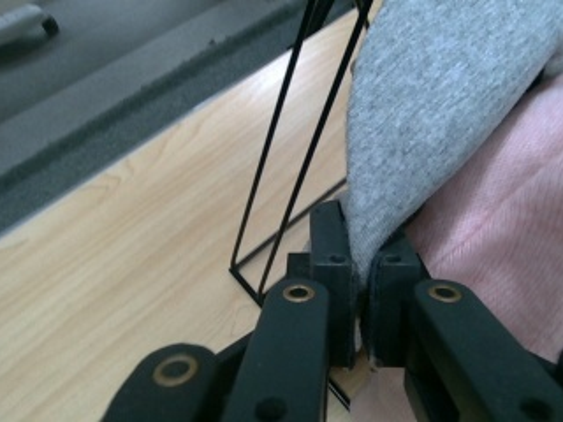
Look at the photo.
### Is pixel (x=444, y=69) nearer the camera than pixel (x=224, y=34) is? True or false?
True.

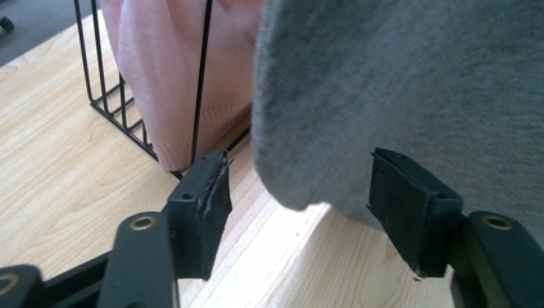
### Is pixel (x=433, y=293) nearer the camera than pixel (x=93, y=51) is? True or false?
True.

